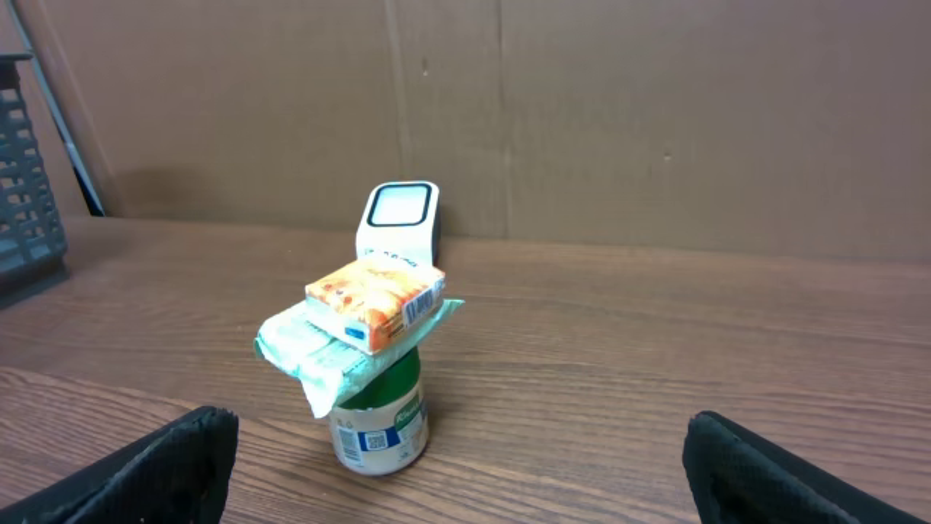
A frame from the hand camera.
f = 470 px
side shift to align with the green lid: 4.1 cm left
sideways move to the small green-lidded jar: 5.1 cm left
